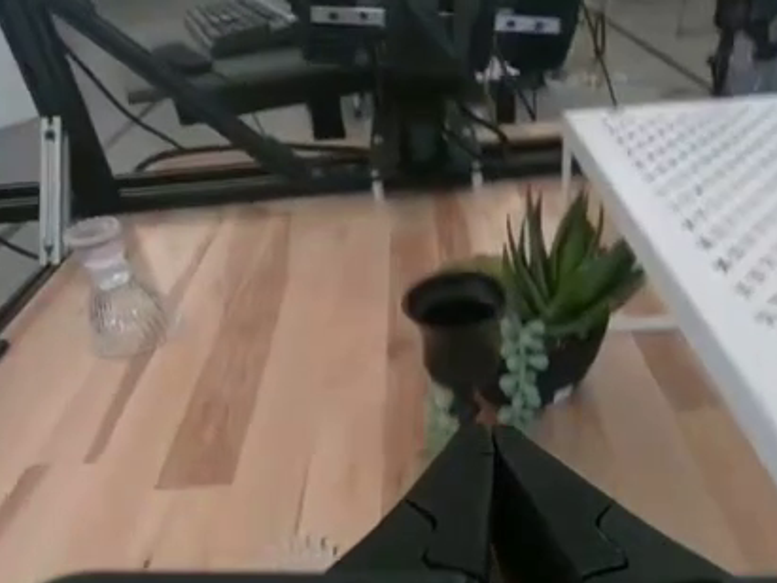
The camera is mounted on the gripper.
- TCP lateral offset to the plant seen at (571, 281): right 61 millimeters
- gripper approach offset of the plant seen at (571, 281): 215 millimeters
